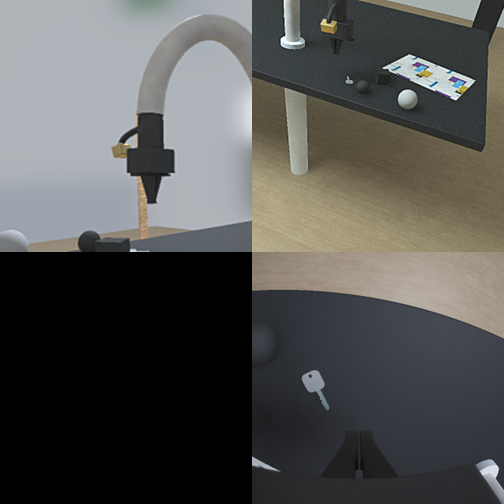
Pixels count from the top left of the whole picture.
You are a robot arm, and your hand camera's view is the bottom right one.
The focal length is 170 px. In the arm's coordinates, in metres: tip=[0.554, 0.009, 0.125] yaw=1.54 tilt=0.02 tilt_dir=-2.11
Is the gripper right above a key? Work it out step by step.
Key: pixel (316, 385)
Where the gripper would land: (360, 392)
Offset right in the picture ≈ -0.049 m
Offset up in the picture ≈ 0.008 m
Picture right, in the arm's axes = (cos(yaw), sin(yaw)) = (cos(1.54), sin(1.54)) = (0.031, 1.000)
Picture up, in the arm's axes = (-sin(yaw), cos(yaw)) = (-1.000, 0.031)
Move = offset right * picture right + offset up * picture up = -0.049 * (0.031, 1.000) + 0.008 * (-1.000, 0.031) = (-0.010, -0.049) m
New position = tip + move = (0.554, 0.009) + (-0.010, -0.049) = (0.544, -0.040) m
Length of the move = sqrt((-0.010)^2 + (-0.049)^2) = 0.050 m
Lined up (within 0.02 m)? 0.050 >= 0.02, so no
